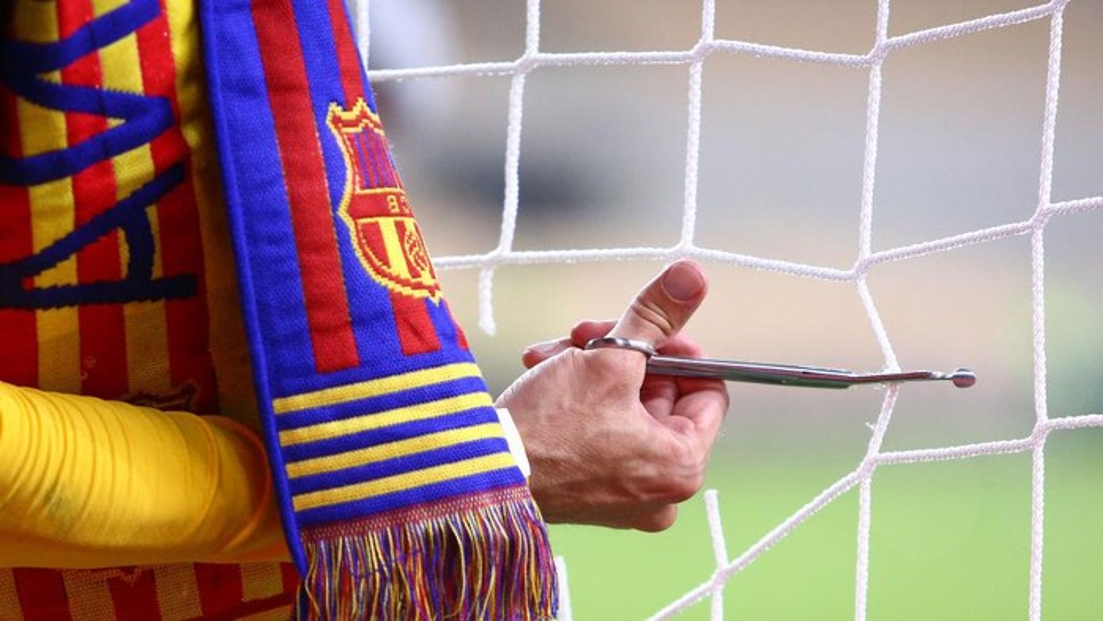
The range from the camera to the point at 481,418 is 30in.
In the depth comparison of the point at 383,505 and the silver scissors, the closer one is the point at 383,505.
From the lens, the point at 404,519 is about 30in away.
